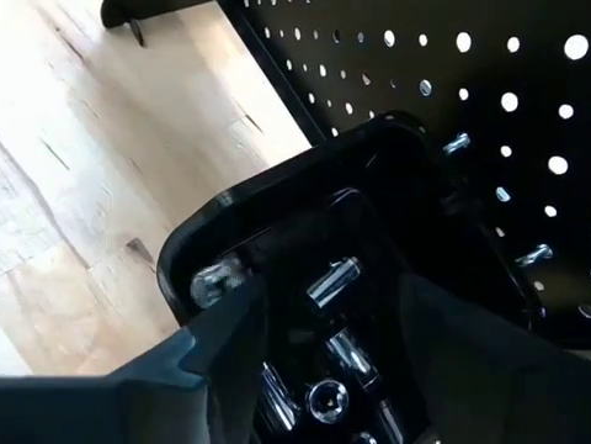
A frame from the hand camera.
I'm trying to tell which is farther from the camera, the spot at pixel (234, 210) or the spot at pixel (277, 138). The spot at pixel (277, 138)
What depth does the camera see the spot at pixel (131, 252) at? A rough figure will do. Around 0.21 metres
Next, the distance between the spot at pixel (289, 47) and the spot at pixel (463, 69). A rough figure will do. Around 0.12 metres
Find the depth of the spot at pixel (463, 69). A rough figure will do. Around 0.14 metres
